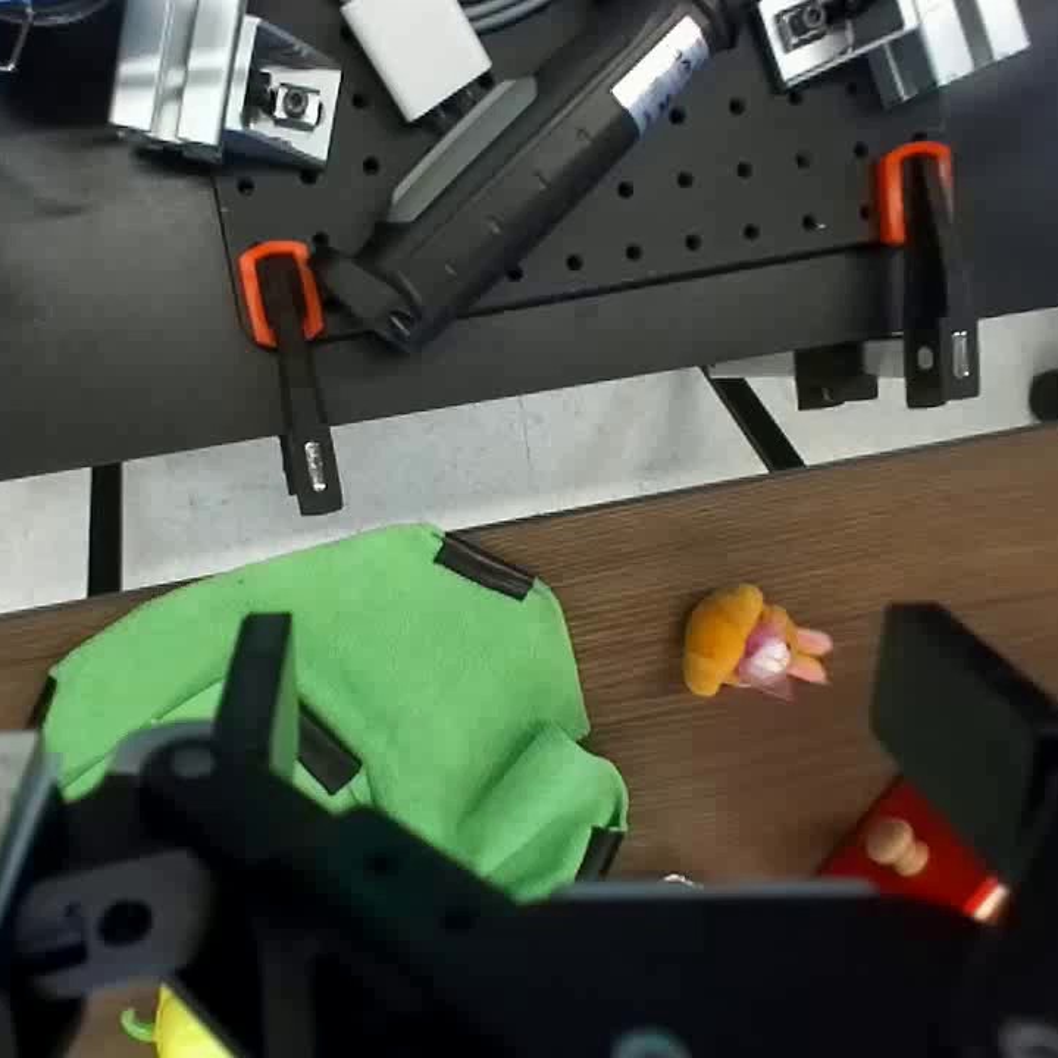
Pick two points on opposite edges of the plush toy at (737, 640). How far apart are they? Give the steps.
True span ≈ 7.3 cm
Opposite edges: (686, 639), (832, 644)
Span in the image = √((832 - 686)² + (644 - 639)²) = 146 px
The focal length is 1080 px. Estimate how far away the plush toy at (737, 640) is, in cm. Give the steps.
Distance from the camera = focal length × true span / span in the image = 1080 × 7.3 / 146 = 54.0 cm
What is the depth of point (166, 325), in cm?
50.4
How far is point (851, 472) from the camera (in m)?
0.540
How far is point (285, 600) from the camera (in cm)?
52.1
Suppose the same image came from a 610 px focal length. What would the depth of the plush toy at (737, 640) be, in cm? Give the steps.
Distance from the camera = focal length × true span / span in the image = 610 × 7.3 / 146 = 30.5 cm
